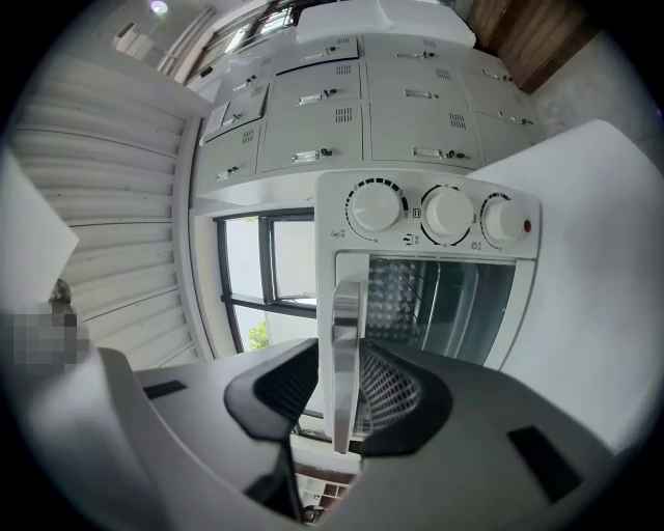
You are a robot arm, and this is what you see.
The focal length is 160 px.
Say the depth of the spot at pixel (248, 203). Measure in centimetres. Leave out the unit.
103
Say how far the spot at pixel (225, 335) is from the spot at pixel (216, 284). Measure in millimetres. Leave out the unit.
686
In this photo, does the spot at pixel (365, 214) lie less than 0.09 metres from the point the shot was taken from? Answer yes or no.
no
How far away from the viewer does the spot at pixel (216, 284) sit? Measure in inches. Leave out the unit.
63
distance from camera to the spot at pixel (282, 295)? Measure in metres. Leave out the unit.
1.61
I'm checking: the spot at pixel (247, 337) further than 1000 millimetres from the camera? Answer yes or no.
yes
